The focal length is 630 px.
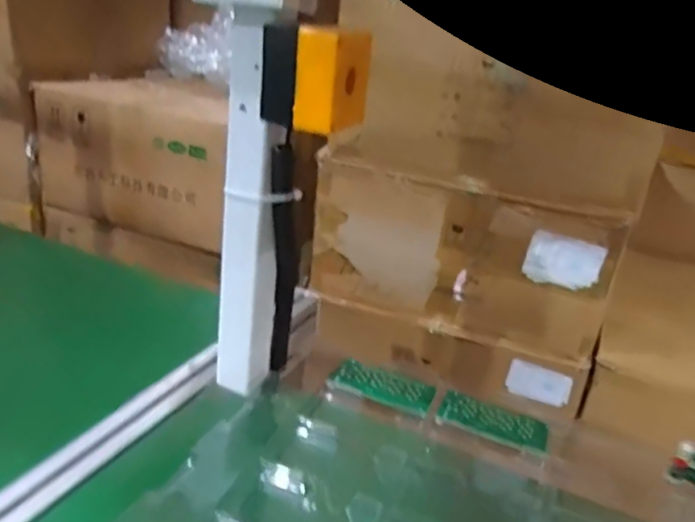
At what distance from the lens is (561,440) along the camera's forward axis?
1.08 m

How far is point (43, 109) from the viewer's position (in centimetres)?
121.1

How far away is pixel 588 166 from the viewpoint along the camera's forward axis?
3.060ft

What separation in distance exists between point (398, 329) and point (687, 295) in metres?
0.63

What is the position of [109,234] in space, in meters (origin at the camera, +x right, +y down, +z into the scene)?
(-0.499, -0.057, 1.317)

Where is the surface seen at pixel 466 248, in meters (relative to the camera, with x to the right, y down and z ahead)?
(0.195, -0.020, 1.026)

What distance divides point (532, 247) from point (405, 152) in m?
0.25

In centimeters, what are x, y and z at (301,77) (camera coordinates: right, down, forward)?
(-3.5, -13.8, 47.4)

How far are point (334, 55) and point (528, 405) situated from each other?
0.81 metres

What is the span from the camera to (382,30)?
938 millimetres

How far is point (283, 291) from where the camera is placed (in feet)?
2.06

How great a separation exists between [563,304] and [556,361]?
105 millimetres

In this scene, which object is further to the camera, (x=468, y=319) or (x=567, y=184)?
(x=468, y=319)

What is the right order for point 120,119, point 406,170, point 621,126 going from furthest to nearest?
point 120,119 → point 406,170 → point 621,126

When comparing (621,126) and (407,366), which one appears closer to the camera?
(621,126)

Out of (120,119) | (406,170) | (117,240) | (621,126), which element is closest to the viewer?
(621,126)

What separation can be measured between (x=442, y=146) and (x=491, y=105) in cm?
9.9

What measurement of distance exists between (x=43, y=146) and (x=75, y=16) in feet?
0.92

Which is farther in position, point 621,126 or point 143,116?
point 143,116

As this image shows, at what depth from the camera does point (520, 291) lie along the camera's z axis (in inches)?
40.40

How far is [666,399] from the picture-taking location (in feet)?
3.34

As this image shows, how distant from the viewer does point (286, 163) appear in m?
0.55

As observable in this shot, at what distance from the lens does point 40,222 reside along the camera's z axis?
4.354ft
